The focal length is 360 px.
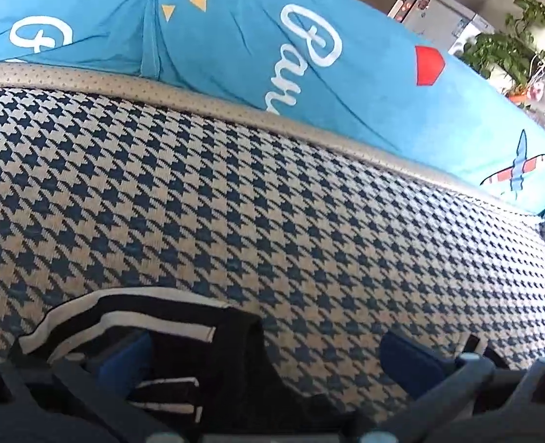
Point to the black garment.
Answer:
[215,353]

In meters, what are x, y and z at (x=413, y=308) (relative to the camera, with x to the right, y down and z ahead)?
(0.136, 0.082, 0.324)

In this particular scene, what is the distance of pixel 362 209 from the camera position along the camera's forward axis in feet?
1.237

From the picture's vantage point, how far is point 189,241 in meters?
0.264

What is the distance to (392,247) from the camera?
14.24 inches

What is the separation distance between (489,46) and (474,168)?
1.343 meters

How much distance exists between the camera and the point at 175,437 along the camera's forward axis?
5.9cm

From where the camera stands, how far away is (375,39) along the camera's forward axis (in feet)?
1.290

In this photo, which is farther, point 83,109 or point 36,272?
point 83,109

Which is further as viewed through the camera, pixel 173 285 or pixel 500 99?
pixel 500 99

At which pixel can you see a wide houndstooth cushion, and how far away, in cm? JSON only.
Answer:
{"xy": [215, 207], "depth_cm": 29.3}

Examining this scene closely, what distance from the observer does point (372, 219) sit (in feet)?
1.231

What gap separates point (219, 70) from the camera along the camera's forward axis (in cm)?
36.9

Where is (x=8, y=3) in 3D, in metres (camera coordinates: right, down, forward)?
(-0.272, -0.236, 0.251)

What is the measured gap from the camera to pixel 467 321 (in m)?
0.349

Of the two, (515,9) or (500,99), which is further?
(515,9)

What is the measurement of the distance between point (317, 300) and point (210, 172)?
143 millimetres

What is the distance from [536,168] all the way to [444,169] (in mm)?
272

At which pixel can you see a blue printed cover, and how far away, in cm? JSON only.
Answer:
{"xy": [312, 36], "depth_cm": 37.2}

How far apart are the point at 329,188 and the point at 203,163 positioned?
13.4 cm
